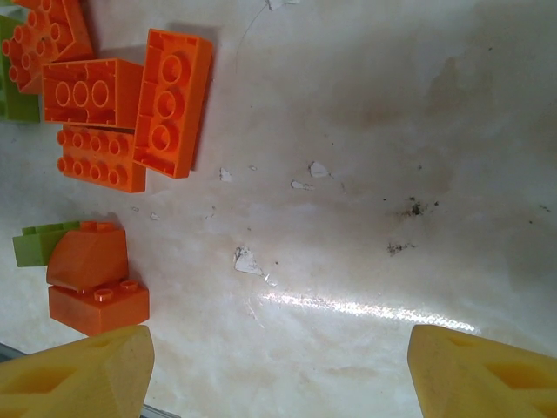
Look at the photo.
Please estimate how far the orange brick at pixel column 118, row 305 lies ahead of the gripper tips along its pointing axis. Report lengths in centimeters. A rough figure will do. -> 8 cm
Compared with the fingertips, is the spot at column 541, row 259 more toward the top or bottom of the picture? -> Top
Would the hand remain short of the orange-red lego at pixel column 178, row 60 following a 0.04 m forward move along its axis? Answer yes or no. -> Yes
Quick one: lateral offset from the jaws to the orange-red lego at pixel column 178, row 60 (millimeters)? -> Left 45 mm
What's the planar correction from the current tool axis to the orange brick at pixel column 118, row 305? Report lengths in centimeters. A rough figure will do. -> Left 9 cm, then down 5 cm
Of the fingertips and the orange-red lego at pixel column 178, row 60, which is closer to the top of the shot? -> The orange-red lego at pixel column 178, row 60
